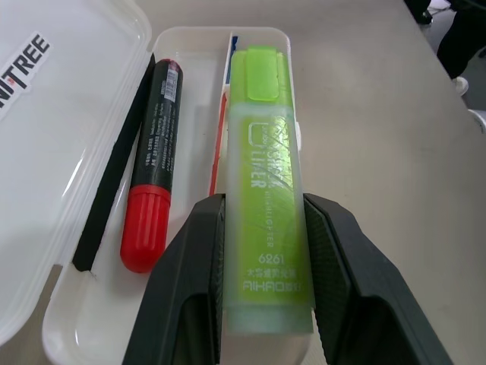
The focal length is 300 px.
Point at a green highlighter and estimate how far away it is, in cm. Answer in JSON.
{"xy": [268, 191], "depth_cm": 9.1}
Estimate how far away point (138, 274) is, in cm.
11.8
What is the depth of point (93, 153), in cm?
13.3
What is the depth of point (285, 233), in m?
0.084
